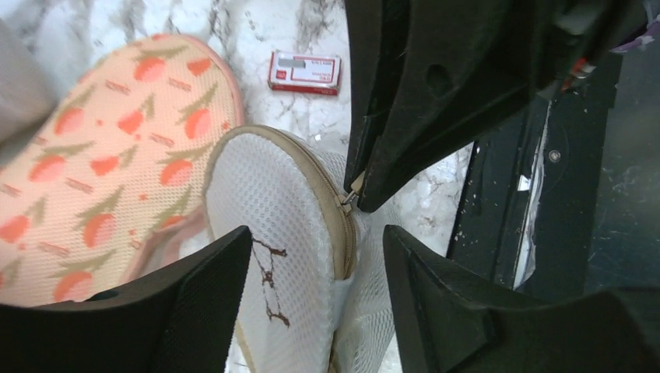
Q: Along the approach direction, how far is the small red-white box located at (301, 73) past the fingertips? Roughly is fine.
A: around 9 inches
Q: Along the gripper's pointing direction, would the zip located at (342, 200) lie beyond a 0.8 inches advance? (Y/N)
A: N
Q: The zip located at (342, 200) right of the gripper? (Y/N)
A: Y
